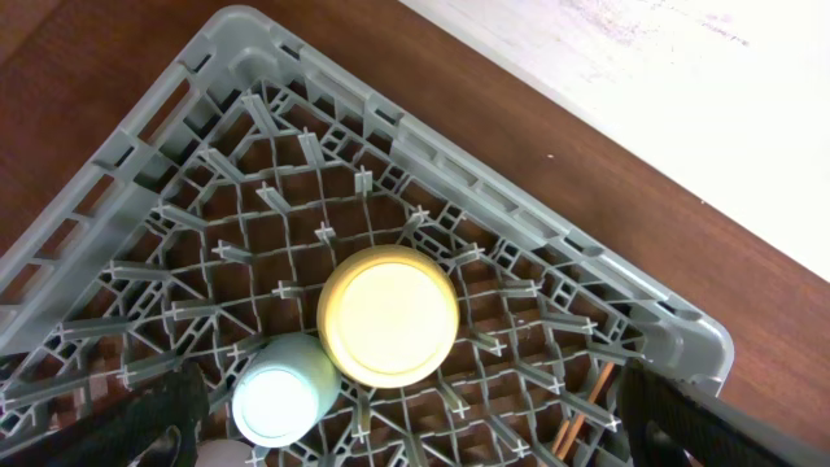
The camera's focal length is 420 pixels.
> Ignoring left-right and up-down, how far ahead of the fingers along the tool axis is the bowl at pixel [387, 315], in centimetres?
Close to 18.3cm.
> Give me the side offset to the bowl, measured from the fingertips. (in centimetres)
It comes to 2.1cm to the left.
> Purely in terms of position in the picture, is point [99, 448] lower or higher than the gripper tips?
Point [99, 448] is lower in the picture.
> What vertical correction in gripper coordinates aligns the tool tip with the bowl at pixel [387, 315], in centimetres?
Shift 11.9cm down.
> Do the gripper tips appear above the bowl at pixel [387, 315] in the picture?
No.
